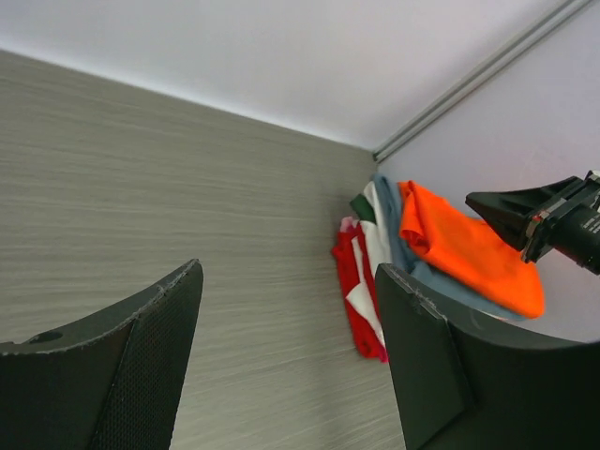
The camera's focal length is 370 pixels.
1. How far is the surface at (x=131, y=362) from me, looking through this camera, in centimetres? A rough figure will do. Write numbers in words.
Eight centimetres.
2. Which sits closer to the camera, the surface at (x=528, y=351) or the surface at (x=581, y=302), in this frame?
The surface at (x=528, y=351).
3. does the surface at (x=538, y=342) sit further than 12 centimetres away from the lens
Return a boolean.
False
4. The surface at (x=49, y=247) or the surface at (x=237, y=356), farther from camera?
The surface at (x=237, y=356).
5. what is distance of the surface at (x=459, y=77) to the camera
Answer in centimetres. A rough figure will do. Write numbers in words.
Seventy-two centimetres.
